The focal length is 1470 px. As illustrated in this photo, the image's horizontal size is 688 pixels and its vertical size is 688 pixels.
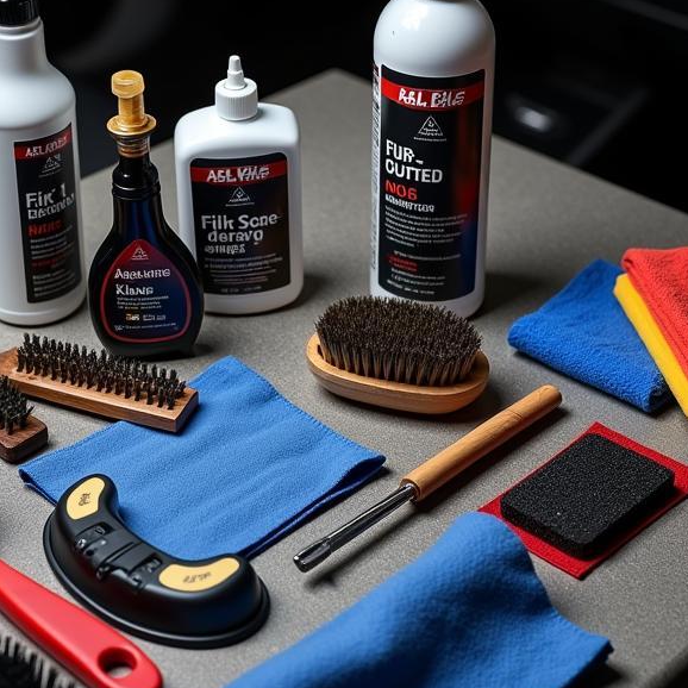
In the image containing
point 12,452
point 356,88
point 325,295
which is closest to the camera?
point 12,452

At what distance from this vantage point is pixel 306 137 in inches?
46.1

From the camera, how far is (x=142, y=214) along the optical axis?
0.86 m

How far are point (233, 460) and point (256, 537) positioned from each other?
0.07 m

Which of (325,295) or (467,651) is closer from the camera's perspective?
(467,651)

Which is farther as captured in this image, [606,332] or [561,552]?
[606,332]

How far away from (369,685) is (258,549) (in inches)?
5.3

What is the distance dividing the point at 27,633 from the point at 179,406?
0.19 metres

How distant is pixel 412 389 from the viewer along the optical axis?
87 centimetres

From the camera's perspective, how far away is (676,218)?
1091mm

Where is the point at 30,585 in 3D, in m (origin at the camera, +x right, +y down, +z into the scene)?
(-0.16, 0.12, 0.72)

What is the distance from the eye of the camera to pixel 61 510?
0.75 meters

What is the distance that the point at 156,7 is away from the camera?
1.73m

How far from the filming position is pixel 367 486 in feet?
2.73

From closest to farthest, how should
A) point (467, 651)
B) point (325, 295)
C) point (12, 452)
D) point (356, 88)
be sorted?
point (467, 651) < point (12, 452) < point (325, 295) < point (356, 88)

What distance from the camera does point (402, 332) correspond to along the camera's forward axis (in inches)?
34.3

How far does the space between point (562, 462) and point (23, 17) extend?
403 mm

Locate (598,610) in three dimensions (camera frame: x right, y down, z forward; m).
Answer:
(0.13, 0.13, 0.75)

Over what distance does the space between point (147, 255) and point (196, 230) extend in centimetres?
6

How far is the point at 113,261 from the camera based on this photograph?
2.88ft

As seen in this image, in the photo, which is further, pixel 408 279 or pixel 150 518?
pixel 408 279

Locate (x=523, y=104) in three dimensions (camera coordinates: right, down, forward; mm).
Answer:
(196, -263, 1622)

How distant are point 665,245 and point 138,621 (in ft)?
1.69
